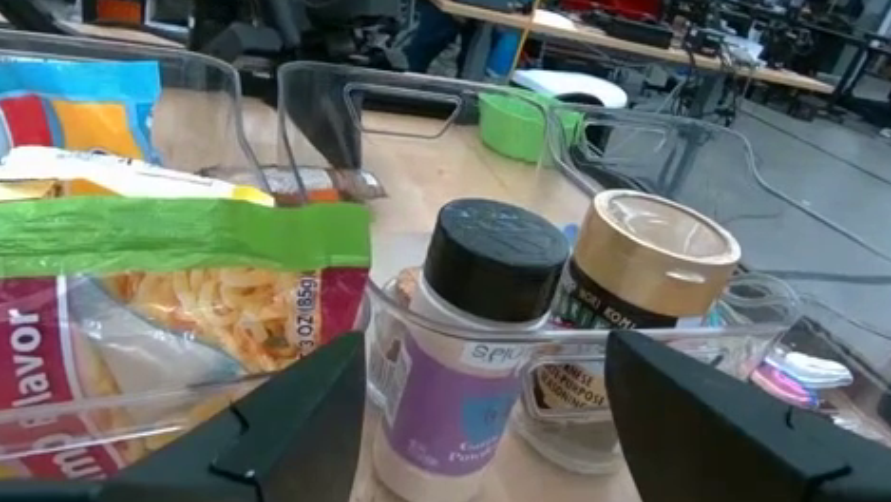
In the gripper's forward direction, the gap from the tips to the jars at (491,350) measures 2.9 inches.
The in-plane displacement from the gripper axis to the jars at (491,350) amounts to 0.4 inches right and 1.7 inches down.
